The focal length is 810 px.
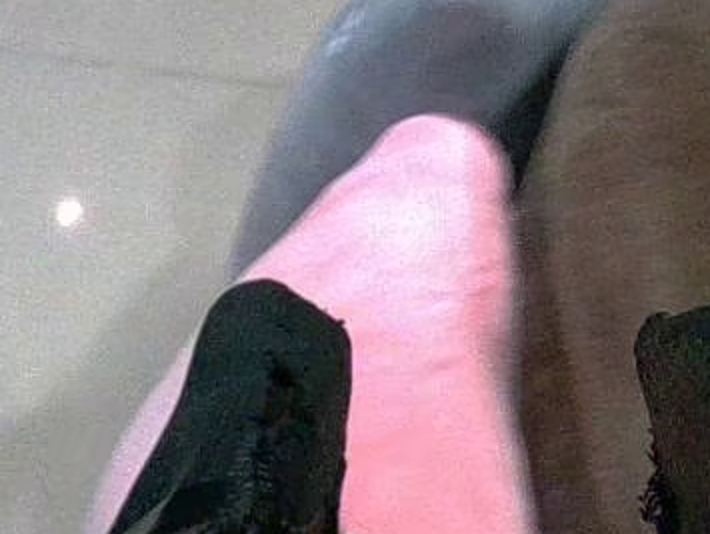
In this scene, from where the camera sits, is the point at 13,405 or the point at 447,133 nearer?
the point at 447,133

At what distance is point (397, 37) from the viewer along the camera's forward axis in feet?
1.249

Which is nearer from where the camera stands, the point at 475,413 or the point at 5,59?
the point at 475,413

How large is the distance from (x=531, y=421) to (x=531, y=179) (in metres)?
0.112

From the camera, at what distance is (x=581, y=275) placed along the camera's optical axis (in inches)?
10.33

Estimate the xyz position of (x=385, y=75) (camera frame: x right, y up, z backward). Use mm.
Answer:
(15, 92, -391)

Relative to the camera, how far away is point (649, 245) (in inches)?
9.95

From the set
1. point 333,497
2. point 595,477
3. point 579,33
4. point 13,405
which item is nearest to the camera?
point 333,497

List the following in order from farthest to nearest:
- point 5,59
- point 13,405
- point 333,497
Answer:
1. point 5,59
2. point 13,405
3. point 333,497

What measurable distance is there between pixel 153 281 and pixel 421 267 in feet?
1.601

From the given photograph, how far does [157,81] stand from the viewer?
906 mm

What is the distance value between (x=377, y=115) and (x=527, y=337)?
0.162 metres

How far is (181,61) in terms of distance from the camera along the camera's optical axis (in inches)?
36.70

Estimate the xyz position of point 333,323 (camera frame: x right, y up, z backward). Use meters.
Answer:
(-0.002, -0.006, -0.094)

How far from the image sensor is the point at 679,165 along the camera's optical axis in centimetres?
27.2

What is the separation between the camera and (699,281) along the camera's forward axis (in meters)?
0.234

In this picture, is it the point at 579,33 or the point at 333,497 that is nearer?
the point at 333,497

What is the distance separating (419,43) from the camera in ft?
1.226

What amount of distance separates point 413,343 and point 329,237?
6.8cm

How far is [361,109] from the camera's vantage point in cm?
40.6

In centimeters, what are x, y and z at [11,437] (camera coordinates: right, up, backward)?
(-25.4, -12.7, -63.6)

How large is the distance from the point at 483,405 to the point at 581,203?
0.272 ft
